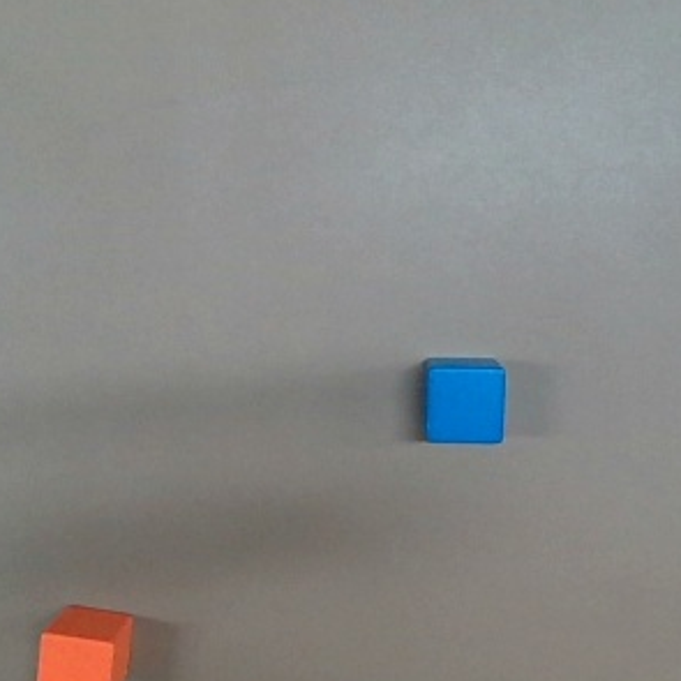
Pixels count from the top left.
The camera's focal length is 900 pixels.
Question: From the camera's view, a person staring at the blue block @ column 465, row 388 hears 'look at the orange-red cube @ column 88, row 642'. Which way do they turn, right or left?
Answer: left

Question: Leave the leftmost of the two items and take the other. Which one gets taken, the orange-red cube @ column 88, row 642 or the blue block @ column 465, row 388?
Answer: the blue block

